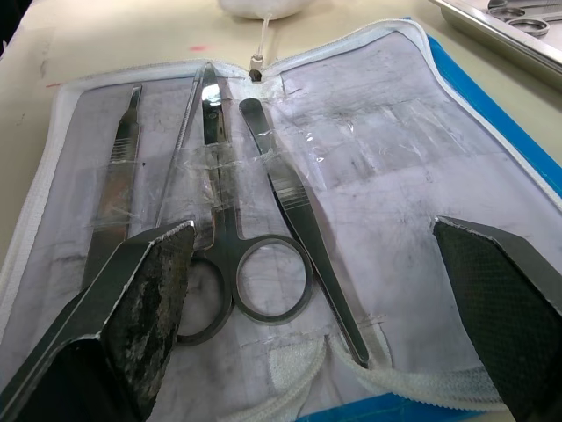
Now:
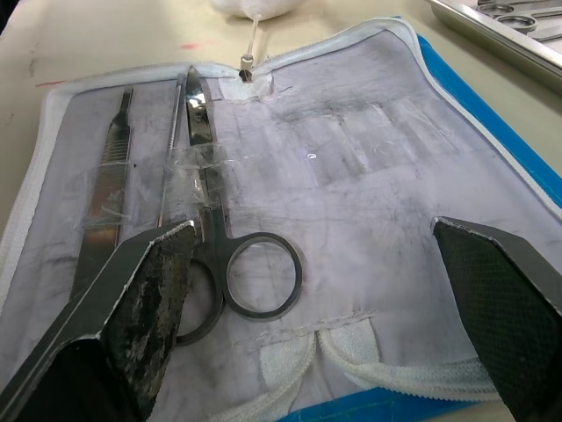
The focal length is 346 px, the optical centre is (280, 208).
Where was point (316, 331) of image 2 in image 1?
[326, 336]
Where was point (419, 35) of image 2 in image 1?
[429, 36]
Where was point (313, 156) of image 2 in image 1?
[322, 159]
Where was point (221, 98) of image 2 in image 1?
[230, 98]
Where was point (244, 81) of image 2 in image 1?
[254, 81]
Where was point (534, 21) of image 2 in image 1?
[545, 25]
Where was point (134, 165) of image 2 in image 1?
[143, 164]
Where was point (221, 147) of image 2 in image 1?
[231, 147]
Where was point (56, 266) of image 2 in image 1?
[65, 265]
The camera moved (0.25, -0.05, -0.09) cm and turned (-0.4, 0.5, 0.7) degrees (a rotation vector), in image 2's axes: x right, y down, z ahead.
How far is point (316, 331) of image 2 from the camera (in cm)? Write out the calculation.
In image 1: (326, 336)
Lens distortion: small
With the camera's turn undone = (326, 336) rotated by (0.4, -0.5, -0.7) degrees = (324, 333)
Disparity in x = 324 - 316 = 8 px, too small to triangulate
Depth: about 8.8 cm
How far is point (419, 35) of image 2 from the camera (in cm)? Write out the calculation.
In image 1: (429, 36)
Lens distortion: small
With the camera's turn undone = (429, 36) rotated by (0.4, -0.5, -0.7) degrees = (424, 32)
Disparity in x = 424 - 419 = 5 px, too small to triangulate
Depth: about 19.0 cm
